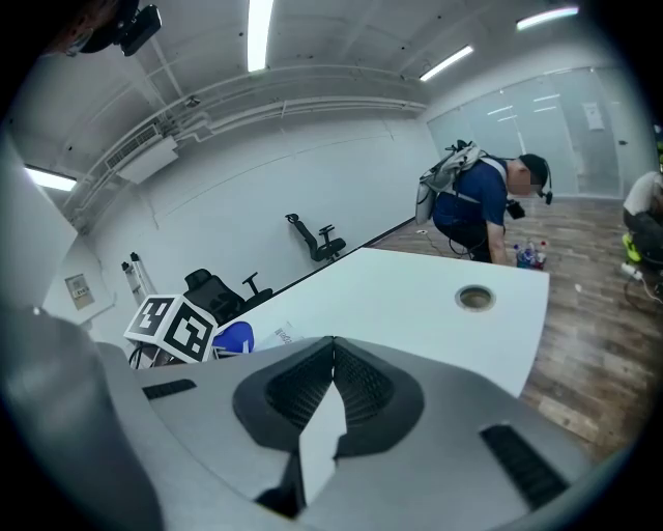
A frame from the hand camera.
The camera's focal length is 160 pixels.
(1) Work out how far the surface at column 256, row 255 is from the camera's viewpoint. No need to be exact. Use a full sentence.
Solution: The surface at column 256, row 255 lies at roughly 8 feet from the camera.
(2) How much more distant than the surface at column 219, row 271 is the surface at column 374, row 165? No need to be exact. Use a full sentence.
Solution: Taking the surface at column 219, row 271 as the reference, the surface at column 374, row 165 is farther away by 2 feet.
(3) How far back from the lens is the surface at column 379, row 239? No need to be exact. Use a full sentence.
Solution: The surface at column 379, row 239 has a depth from the camera of 10 feet.
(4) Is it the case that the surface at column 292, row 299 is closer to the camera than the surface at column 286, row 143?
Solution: Yes
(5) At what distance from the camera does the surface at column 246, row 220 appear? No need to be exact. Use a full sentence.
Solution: The camera sees the surface at column 246, row 220 at a depth of 7 feet.
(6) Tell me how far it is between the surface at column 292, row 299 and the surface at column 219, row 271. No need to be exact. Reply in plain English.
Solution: Straight-line distance, the surface at column 292, row 299 to the surface at column 219, row 271: 8 feet.
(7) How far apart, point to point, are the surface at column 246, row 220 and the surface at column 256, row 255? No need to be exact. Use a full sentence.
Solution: From the surface at column 246, row 220 to the surface at column 256, row 255 it is 2 feet.
